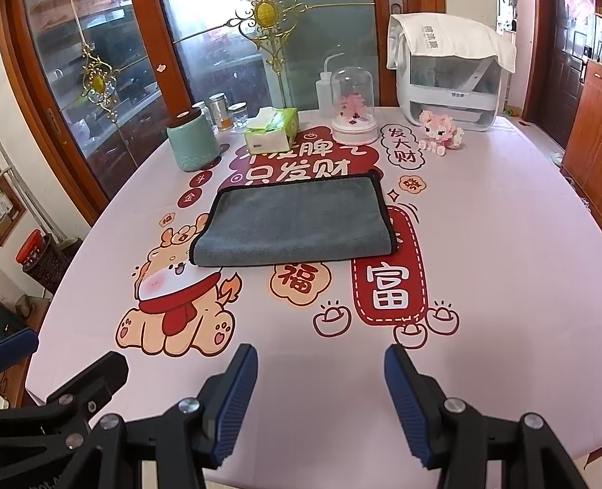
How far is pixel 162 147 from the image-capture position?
2.751 feet

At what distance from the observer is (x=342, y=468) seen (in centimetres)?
21.0

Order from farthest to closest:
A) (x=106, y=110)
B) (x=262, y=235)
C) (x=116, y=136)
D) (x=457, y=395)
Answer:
(x=116, y=136), (x=106, y=110), (x=262, y=235), (x=457, y=395)

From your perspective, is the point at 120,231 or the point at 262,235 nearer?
the point at 262,235

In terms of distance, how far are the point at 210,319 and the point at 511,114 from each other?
3.589 metres

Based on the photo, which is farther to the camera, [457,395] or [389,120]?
[389,120]

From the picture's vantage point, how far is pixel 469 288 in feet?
1.048

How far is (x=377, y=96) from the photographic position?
2.555 feet

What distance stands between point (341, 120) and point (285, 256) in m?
0.373

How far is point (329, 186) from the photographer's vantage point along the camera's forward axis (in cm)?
48.6

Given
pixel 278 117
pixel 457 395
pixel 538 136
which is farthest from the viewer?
pixel 538 136

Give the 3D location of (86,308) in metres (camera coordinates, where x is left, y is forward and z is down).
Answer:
(0.409, 0.416, 0.105)

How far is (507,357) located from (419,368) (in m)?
0.113

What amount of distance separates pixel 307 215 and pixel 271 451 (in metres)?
0.332

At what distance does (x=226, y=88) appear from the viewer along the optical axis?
805 mm

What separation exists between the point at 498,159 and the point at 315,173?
416mm

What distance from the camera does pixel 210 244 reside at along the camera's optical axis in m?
0.414

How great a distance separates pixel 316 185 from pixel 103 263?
0.460 metres

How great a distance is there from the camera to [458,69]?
507 millimetres

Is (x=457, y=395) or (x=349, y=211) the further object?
(x=349, y=211)

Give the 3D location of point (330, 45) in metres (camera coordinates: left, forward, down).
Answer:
(-0.074, 0.692, -0.592)

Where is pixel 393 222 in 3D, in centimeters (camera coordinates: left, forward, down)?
(-14.1, 42.0, -3.6)

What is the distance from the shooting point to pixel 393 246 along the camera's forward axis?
361mm
